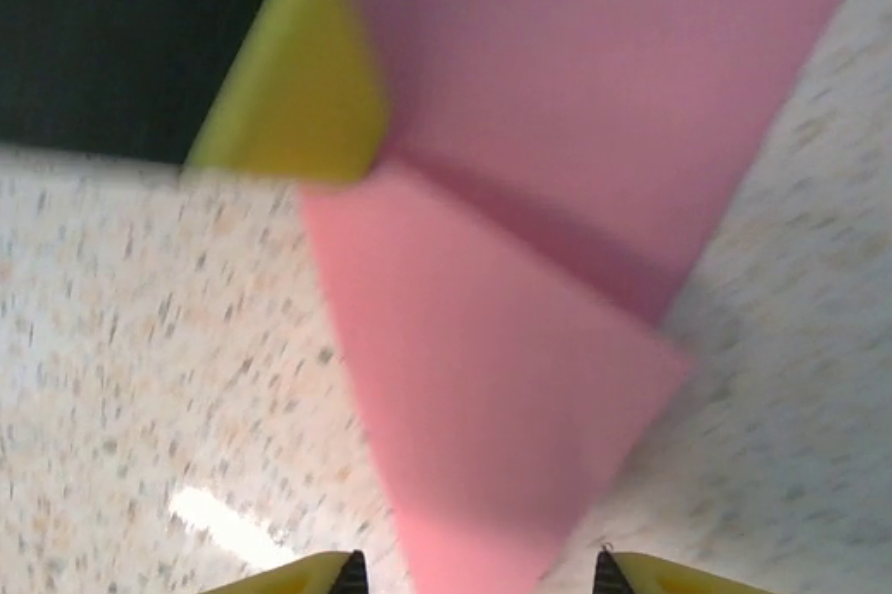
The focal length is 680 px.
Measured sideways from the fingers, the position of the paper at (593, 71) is 28 mm to the right.
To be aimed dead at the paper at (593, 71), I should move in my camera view up.
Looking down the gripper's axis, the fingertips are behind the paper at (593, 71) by 108 mm.
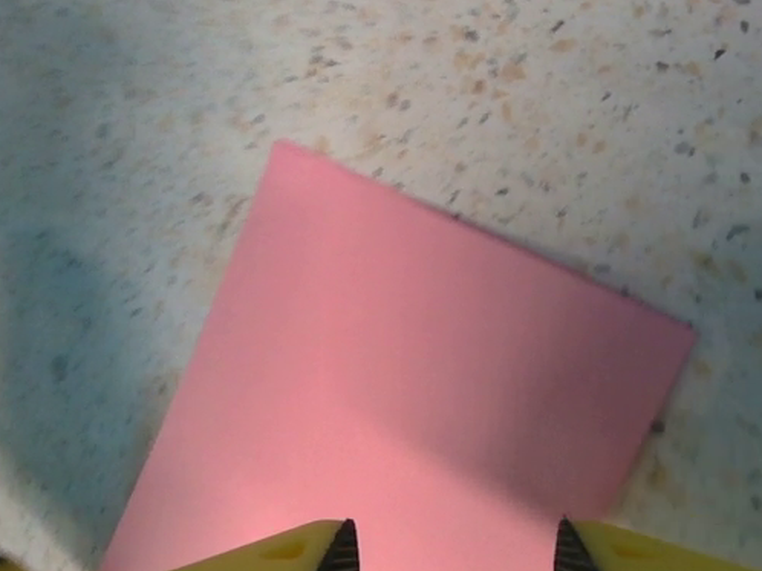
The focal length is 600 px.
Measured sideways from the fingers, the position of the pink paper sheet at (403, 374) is 11 mm to the left.
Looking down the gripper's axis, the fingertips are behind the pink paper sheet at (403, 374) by 38 mm.
